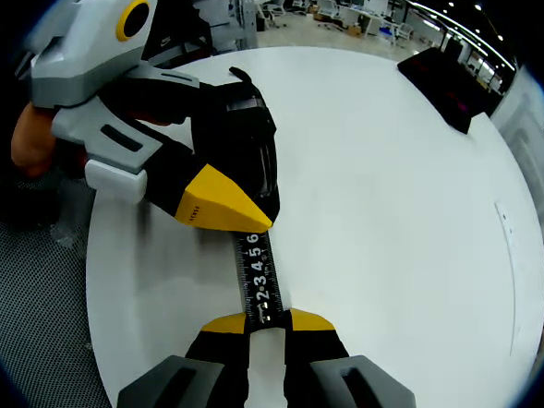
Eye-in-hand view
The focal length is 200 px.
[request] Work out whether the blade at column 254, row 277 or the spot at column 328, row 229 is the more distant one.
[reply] the spot at column 328, row 229
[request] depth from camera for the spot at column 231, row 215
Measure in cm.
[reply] approximately 9.9cm
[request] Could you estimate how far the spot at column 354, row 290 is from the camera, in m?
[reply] approximately 0.125m
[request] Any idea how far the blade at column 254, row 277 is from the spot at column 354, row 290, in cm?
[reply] approximately 7.5cm
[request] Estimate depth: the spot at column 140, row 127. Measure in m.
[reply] approximately 0.087m
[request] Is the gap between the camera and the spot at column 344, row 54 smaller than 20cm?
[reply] no
